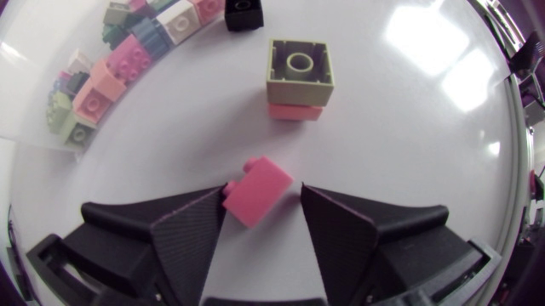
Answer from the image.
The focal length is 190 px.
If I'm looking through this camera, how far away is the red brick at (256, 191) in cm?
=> About 9.3 cm.
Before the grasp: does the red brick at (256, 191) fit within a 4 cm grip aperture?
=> Yes.
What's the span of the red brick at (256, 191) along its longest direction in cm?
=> About 3.3 cm.
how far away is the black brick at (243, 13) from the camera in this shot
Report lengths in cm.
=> About 13.2 cm.
